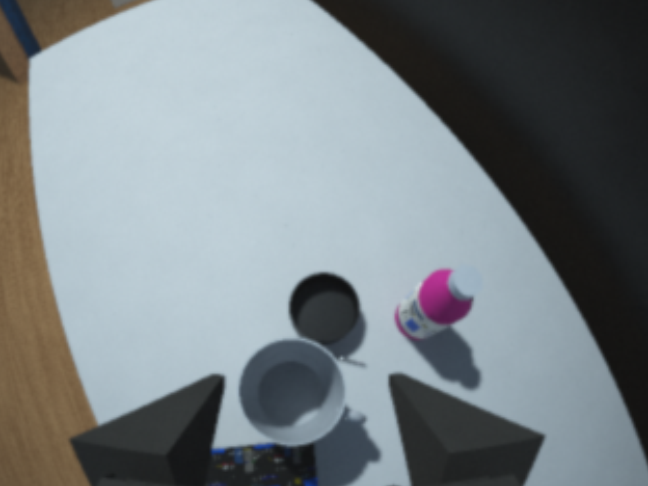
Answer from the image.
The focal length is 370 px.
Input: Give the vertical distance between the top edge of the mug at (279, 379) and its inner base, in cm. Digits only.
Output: 11
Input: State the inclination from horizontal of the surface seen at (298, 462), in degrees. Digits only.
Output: 34
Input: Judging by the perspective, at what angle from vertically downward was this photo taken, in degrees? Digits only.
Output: 25
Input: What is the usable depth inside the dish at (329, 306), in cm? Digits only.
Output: 3
